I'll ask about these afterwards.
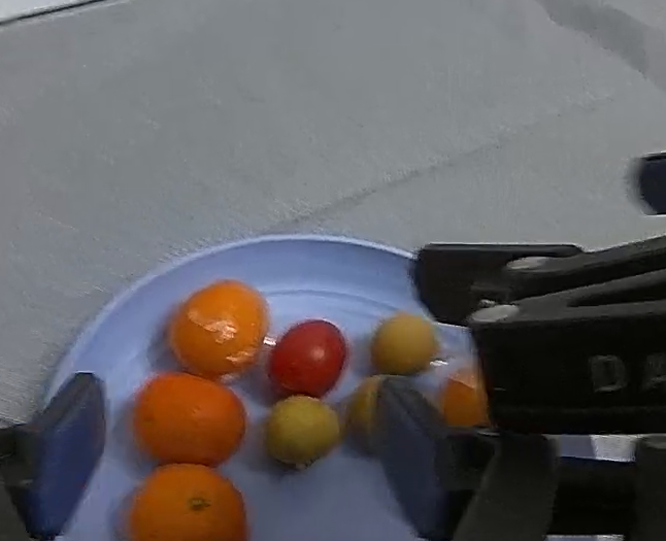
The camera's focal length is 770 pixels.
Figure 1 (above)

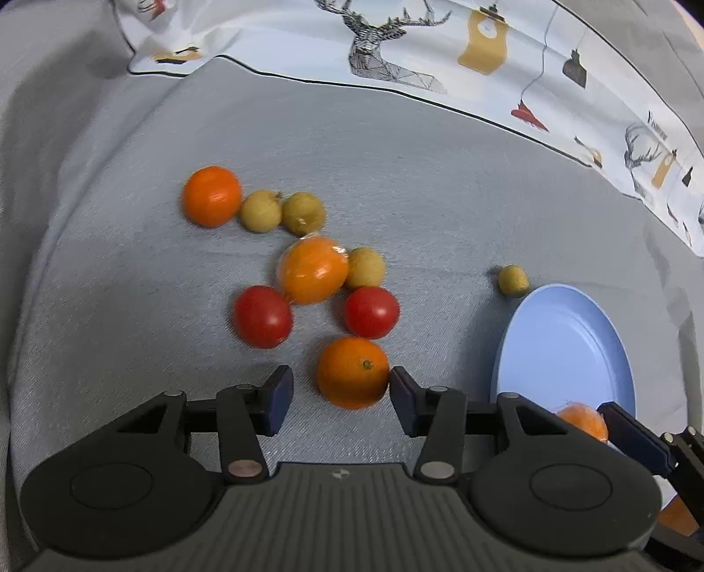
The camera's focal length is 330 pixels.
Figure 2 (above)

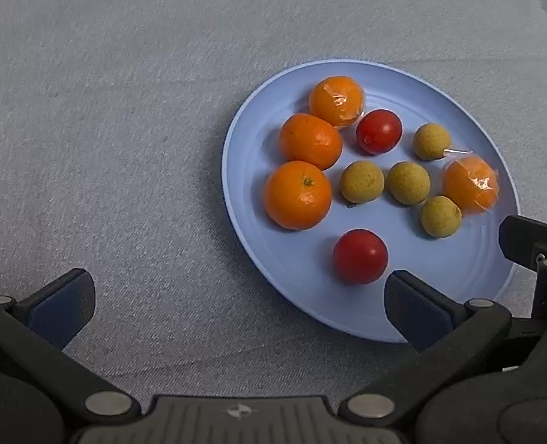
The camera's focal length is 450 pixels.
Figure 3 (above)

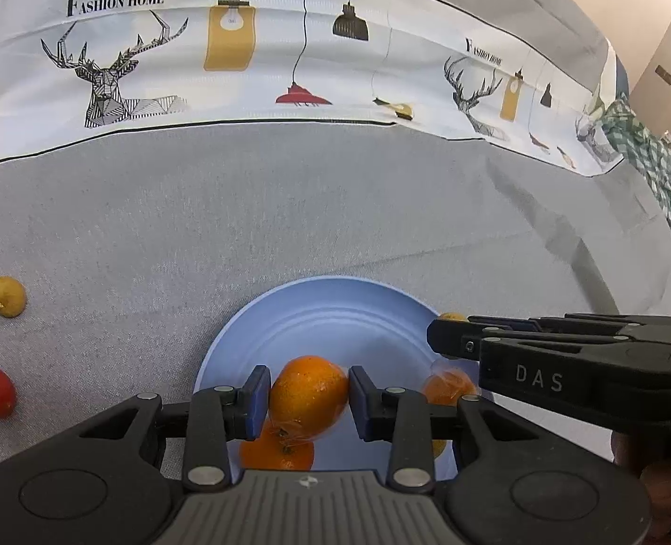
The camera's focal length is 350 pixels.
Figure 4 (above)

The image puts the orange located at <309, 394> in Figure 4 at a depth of 13.6 cm.
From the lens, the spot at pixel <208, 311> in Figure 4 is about 22.4 cm away.
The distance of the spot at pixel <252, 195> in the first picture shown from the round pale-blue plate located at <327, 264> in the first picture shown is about 6.6 cm.
